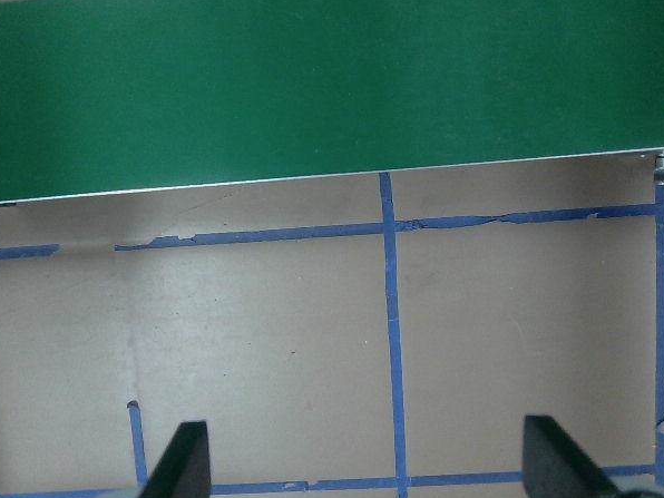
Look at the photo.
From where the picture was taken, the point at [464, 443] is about 19.0 inches away.
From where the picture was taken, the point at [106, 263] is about 18.5 inches away.
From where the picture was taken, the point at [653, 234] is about 18.0 inches away.
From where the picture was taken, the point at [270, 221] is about 18.3 inches away.
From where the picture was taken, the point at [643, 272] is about 18.2 inches away.
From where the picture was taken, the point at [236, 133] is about 15.1 inches away.
